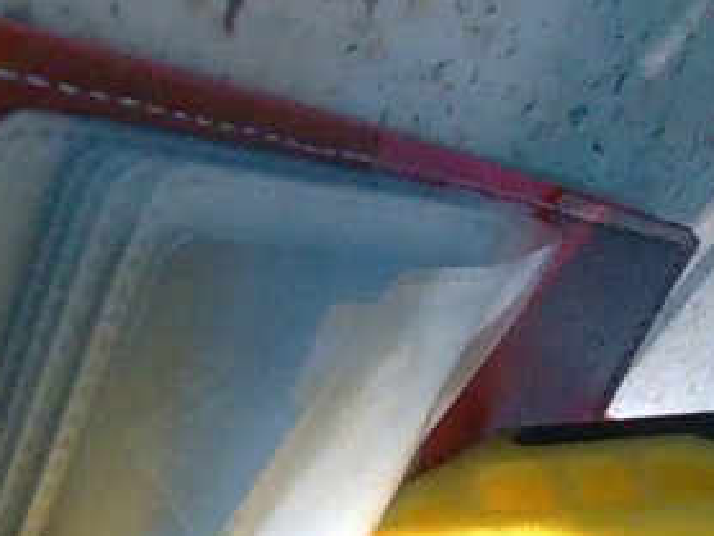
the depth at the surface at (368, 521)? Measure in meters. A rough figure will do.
0.13 meters
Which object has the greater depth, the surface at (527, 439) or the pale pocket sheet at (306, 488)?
the surface at (527, 439)
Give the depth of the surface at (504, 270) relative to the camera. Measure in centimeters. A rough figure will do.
13 centimeters
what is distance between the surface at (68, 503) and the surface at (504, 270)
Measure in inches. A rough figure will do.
3 inches
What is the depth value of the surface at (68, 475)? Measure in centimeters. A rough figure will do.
8 centimeters
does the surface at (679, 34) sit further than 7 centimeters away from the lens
yes
